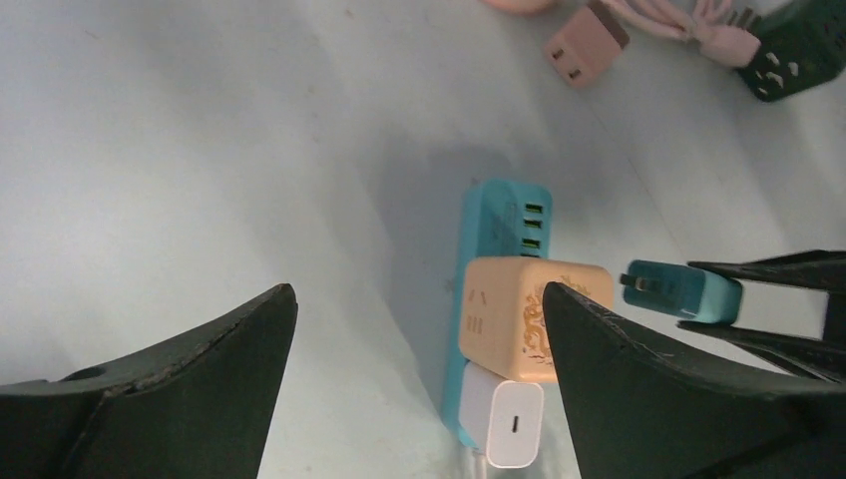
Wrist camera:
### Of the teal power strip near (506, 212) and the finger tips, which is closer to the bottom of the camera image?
the finger tips

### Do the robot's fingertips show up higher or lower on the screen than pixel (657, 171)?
lower

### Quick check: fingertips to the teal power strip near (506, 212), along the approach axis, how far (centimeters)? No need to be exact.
10

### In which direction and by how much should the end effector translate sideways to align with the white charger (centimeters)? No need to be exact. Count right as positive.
4

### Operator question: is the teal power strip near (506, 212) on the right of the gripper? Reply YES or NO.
YES

